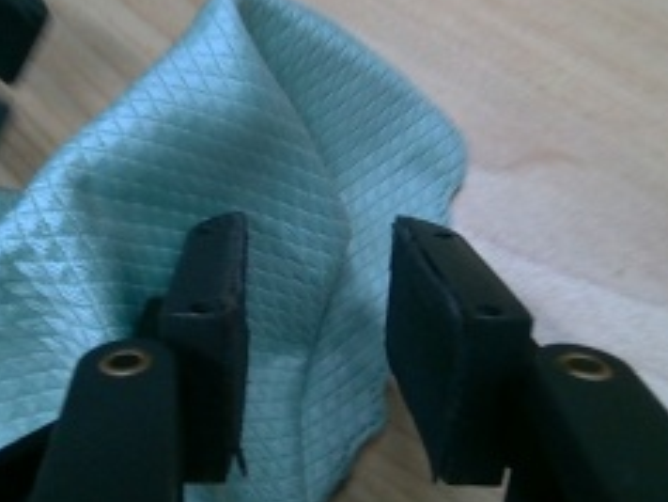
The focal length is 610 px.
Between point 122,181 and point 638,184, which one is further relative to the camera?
point 638,184

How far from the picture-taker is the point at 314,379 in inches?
4.21

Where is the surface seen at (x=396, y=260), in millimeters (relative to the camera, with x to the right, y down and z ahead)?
(9, 2, 95)

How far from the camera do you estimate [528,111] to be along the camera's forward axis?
0.464 ft

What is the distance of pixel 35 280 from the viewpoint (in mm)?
88

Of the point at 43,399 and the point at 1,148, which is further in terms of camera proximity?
the point at 1,148

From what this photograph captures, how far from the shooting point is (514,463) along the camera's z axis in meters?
0.074

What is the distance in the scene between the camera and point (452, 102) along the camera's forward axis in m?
0.144

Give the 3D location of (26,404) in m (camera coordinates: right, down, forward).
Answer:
(-0.049, 0.025, 0.093)

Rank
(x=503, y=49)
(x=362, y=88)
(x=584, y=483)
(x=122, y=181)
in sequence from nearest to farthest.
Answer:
(x=584, y=483) < (x=122, y=181) < (x=362, y=88) < (x=503, y=49)

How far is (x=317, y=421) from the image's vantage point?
10.5 cm

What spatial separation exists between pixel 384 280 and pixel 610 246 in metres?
0.048

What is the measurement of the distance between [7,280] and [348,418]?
0.063m

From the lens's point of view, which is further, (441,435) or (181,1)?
(181,1)

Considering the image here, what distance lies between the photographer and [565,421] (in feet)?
0.209

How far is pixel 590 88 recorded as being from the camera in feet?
0.467

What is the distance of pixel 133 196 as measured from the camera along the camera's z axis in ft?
0.299

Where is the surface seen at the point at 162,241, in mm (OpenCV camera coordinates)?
(-27, -2, 95)

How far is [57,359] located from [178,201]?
3.1cm

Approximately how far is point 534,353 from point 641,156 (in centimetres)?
7.9

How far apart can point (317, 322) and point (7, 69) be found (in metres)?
0.082

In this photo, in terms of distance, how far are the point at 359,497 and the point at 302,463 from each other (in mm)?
13

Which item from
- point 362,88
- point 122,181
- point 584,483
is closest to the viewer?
point 584,483
